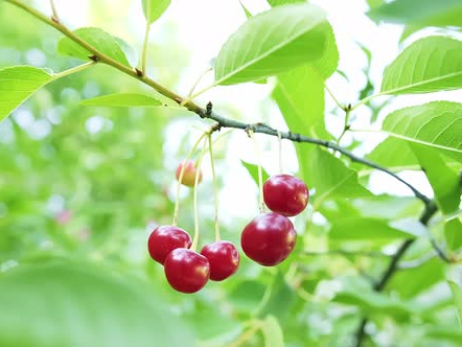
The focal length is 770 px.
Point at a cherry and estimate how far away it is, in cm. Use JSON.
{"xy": [269, 238], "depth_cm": 27.6}
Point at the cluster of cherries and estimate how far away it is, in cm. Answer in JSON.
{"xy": [224, 254], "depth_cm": 29.3}
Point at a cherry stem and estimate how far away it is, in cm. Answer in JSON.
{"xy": [195, 199], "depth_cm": 29.9}
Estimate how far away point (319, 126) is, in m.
0.33
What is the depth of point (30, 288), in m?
0.18
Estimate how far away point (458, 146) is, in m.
0.28
